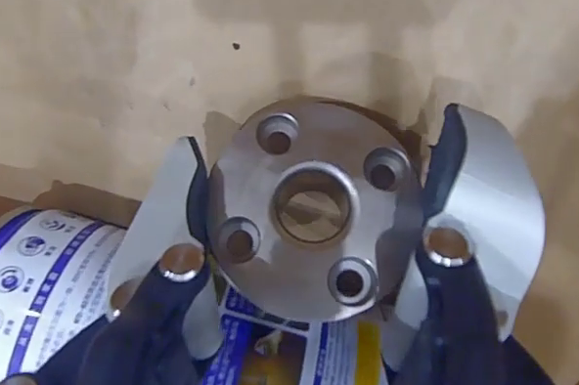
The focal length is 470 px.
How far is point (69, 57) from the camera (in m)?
0.136
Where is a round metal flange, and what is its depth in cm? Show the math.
Pixel: (305, 181)
Edges: (315, 100), (315, 320)
Size in the image = 320 − 100 = 220 px
True size ≈ 5.4 cm
Depth = focal length × true size ÷ size in the image = 470 × 5.4 ÷ 220 = 11.5 cm
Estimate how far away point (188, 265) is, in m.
0.090
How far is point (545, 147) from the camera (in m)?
0.130
